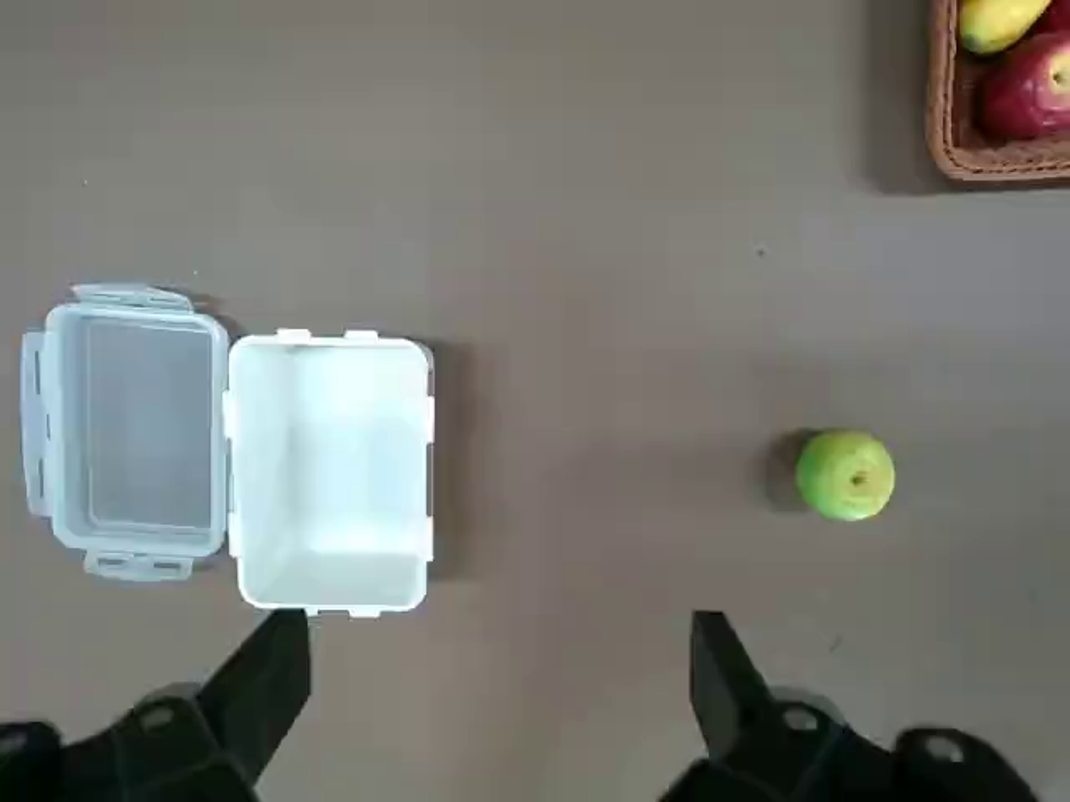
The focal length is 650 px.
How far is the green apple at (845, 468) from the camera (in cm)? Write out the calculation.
Physical span ≈ 8.0 cm
Edges: (845, 430), (845, 520)
Span in the image = 520 - 430 = 90 px
Depth = focal length × physical span / span in the image = 650 × 8.0 / 90 = 57.8 cm
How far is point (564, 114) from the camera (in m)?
0.56
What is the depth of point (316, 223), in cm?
56.9
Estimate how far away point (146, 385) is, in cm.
58.5
